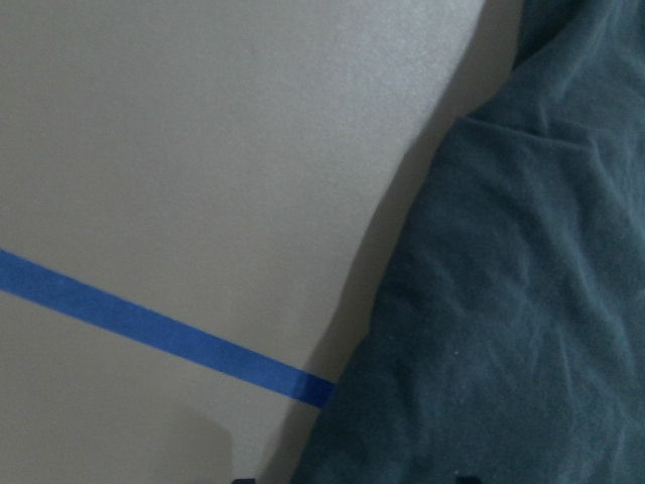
- Estimate how far the surface at column 229, row 190 lies from the surface at column 179, row 133 in the physical scene. (Unit: millimetres)
- Measured point to point, the surface at column 179, row 133 and the surface at column 229, row 190 are 23 mm apart.
- Estimate how far the surface at column 127, row 119 lies from the surface at column 348, row 78 in the physical scene. (Unit: millimetres)
- Measured point to point, the surface at column 348, row 78 and the surface at column 127, row 119 are 75 mm apart.
- Estimate how far the surface at column 473, row 281 lies from the surface at column 510, row 433 in the physical scene. (Unit: millimetres)
- Measured point to point, the surface at column 510, row 433 and the surface at column 473, row 281 are 65 mm apart.
- How far from the camera would you say the surface at column 473, row 281 is, in millimetres?
- Seen from the camera, the surface at column 473, row 281 lies at a depth of 176 mm.
